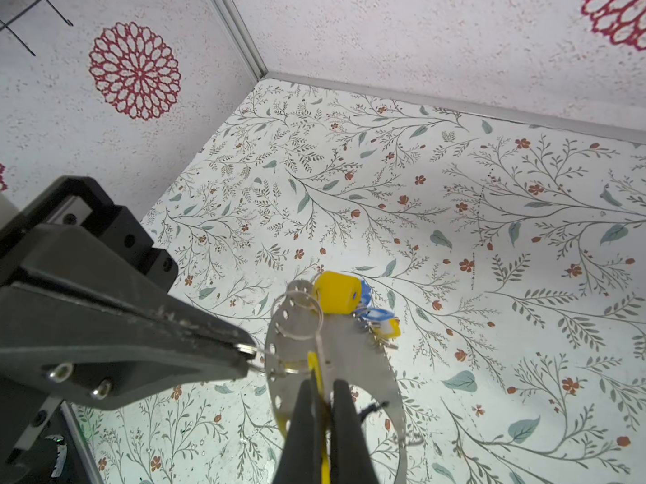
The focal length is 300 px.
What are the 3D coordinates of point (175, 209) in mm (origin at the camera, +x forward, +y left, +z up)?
(630, 305, 65)

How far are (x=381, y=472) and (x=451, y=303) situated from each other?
182 mm

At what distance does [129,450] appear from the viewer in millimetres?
428

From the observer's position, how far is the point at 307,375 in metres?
0.12

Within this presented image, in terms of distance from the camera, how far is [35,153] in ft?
1.78

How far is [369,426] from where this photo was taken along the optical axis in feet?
1.11

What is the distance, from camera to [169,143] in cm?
70.8

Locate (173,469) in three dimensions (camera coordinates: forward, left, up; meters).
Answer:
(0.394, 0.186, -0.264)

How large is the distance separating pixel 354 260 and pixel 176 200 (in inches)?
16.69

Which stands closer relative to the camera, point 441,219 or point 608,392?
point 608,392

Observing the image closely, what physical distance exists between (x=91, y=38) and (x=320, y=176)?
1.574 ft

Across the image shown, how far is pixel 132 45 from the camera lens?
0.58 metres

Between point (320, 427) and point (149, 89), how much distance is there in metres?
0.76

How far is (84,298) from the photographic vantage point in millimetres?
102

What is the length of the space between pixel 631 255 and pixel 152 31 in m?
0.84

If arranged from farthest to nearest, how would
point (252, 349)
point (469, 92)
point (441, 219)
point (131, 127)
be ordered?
1. point (131, 127)
2. point (469, 92)
3. point (441, 219)
4. point (252, 349)

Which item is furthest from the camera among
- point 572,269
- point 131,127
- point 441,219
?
point 131,127

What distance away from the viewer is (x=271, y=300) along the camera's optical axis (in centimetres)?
45.3

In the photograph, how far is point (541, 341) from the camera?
1.035ft

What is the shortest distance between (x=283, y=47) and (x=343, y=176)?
1.262 ft

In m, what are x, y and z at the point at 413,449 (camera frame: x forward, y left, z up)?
(0.316, -0.092, -0.195)

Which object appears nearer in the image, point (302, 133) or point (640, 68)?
point (640, 68)

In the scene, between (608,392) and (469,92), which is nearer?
(608,392)
